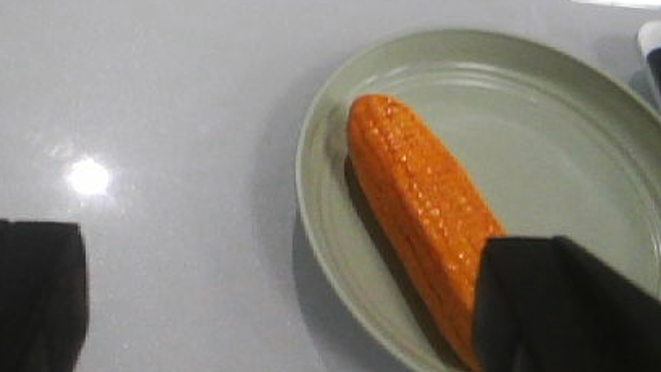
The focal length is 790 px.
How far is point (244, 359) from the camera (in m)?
0.319
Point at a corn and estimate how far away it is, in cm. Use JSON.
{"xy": [417, 199], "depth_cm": 32.8}
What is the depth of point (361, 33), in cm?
43.6
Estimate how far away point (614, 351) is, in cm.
8.5
